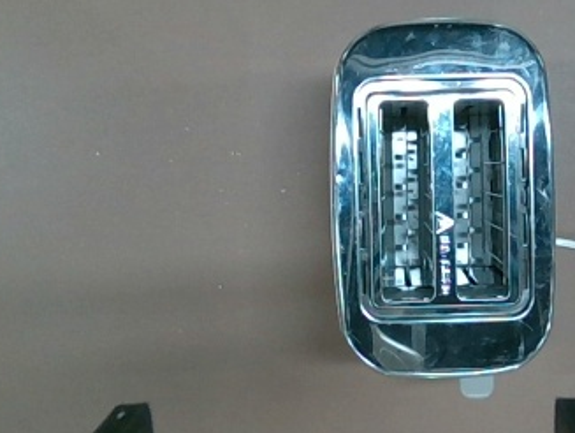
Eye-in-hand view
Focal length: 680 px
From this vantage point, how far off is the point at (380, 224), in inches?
18.7 inches

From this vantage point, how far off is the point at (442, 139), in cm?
45.3 centimeters

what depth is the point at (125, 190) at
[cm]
68.3 centimeters

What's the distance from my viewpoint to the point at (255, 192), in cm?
66.4 centimeters

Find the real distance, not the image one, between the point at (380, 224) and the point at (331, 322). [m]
0.210 meters

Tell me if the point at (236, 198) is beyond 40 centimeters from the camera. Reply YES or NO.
YES

